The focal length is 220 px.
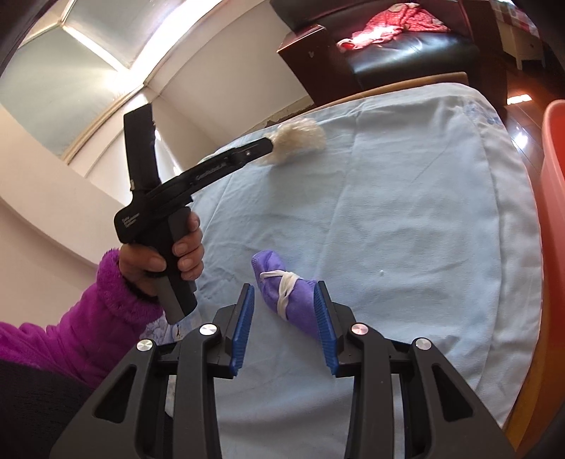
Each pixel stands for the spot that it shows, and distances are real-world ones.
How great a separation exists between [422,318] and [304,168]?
7.72 inches

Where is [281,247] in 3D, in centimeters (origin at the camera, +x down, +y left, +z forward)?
(1.4, 0.1, 20.9)

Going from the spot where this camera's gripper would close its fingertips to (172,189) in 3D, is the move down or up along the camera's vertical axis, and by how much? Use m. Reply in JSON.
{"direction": "up", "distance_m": 0.071}

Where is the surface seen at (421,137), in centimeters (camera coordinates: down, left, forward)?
(-9.1, -13.1, 16.3)

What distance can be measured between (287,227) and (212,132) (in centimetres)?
168.7

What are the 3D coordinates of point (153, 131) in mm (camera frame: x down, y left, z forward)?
(-90, 116, 153)

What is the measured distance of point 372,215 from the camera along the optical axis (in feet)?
0.545

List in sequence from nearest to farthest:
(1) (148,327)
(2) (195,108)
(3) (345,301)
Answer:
(3) (345,301), (1) (148,327), (2) (195,108)

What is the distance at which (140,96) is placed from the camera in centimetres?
102.3

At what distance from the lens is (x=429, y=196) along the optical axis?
0.456ft

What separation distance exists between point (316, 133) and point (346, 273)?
0.162m

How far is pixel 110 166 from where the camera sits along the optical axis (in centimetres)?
86.1

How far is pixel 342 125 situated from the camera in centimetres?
23.2

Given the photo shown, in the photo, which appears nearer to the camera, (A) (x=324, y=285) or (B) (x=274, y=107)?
(A) (x=324, y=285)

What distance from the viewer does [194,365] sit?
2.22 inches

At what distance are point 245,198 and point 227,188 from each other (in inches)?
2.58

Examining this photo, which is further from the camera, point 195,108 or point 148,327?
point 195,108

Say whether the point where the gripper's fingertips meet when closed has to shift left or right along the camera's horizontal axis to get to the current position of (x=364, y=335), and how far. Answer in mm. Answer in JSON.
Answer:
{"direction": "right", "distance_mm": 29}

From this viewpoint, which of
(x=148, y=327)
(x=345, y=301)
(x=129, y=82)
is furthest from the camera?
(x=129, y=82)

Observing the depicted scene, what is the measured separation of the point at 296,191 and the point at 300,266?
0.288 feet

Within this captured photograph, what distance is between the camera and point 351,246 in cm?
16.5

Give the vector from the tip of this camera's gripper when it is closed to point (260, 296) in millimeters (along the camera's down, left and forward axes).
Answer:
(22, 22, 66)

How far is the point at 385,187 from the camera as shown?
16.9 cm

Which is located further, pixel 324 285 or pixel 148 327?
pixel 148 327

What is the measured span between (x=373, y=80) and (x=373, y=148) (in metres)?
0.591

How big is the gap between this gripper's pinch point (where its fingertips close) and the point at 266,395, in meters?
0.095

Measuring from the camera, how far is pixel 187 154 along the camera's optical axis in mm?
1383
